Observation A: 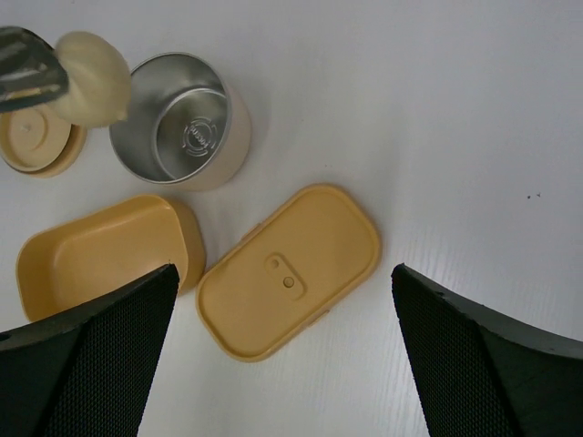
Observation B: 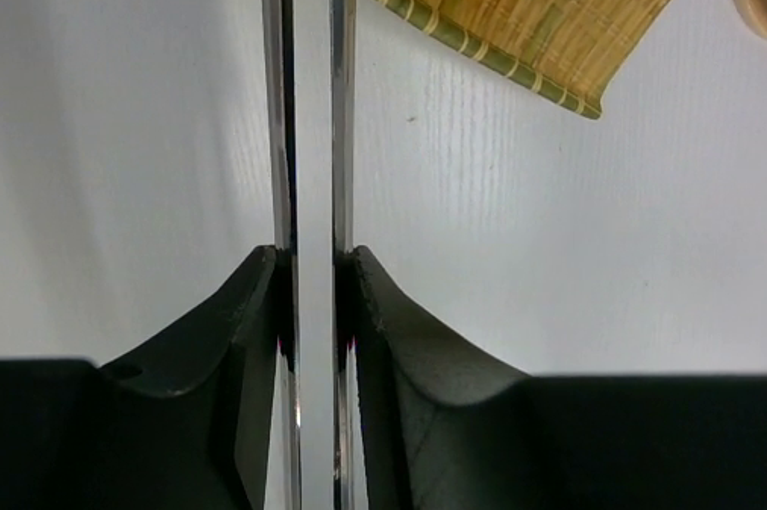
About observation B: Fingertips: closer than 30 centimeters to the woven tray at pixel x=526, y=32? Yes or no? Yes.
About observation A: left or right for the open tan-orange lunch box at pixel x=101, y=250 left
